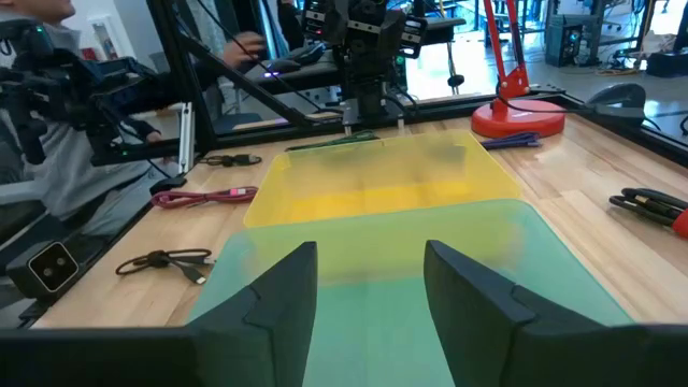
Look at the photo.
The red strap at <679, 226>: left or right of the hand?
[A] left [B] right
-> B
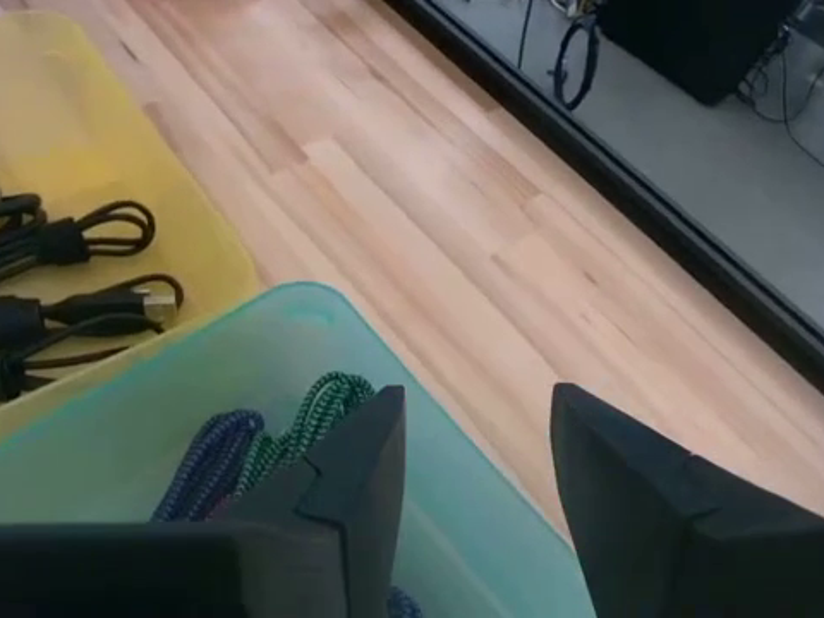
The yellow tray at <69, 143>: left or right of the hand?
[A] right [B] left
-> B
